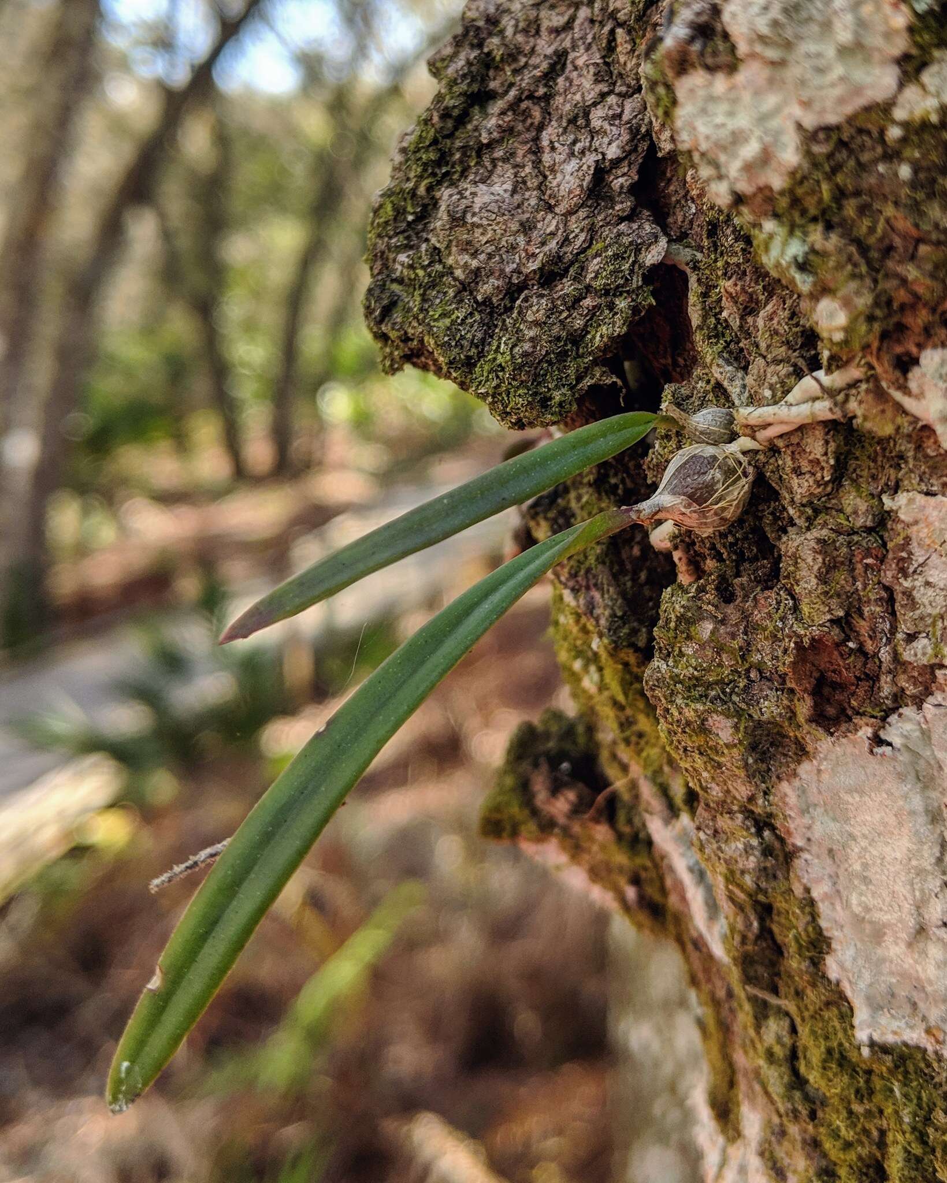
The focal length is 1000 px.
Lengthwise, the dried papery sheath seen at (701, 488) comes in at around 18 mm.
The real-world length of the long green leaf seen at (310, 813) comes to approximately 103 mm.
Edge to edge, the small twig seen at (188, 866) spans 2 mm.
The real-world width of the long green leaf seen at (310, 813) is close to 9 mm.
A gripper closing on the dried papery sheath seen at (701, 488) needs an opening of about 12 mm.
